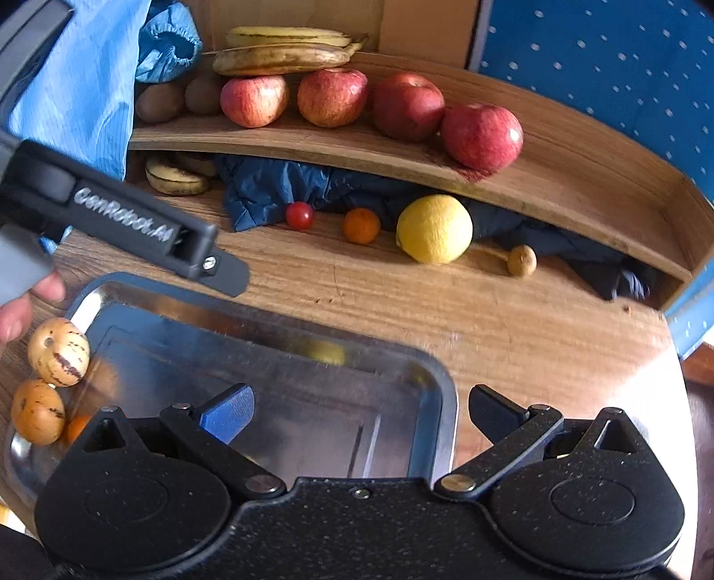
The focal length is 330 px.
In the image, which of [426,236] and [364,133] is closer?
[426,236]

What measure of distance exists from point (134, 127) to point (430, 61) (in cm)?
33.5

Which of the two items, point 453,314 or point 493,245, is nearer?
point 453,314

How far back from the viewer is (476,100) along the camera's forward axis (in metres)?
0.262

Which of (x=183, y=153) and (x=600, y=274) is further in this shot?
(x=183, y=153)

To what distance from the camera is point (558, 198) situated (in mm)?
244

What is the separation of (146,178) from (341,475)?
39.0 centimetres

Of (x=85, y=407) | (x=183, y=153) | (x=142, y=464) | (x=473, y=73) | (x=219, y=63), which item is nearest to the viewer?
(x=142, y=464)

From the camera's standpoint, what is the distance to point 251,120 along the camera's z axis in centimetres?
25.2

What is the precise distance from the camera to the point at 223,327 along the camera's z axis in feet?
0.698

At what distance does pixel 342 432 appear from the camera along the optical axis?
18.4 centimetres

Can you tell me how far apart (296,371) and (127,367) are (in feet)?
0.409

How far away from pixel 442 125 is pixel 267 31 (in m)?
0.181

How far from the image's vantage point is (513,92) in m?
0.246

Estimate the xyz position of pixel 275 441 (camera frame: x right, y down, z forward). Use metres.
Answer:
(-0.049, 0.077, 0.177)

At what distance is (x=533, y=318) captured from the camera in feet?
0.806

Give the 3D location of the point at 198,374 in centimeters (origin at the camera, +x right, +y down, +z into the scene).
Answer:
(-10.5, 4.4, 19.5)

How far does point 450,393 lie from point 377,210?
0.170 metres

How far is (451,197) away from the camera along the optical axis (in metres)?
0.244

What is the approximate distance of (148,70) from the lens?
23.8 cm

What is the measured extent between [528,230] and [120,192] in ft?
0.967

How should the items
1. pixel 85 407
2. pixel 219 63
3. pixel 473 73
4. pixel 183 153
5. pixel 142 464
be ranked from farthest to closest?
pixel 183 153
pixel 473 73
pixel 219 63
pixel 85 407
pixel 142 464

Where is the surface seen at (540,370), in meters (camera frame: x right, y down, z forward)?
(0.131, 0.046, 0.217)
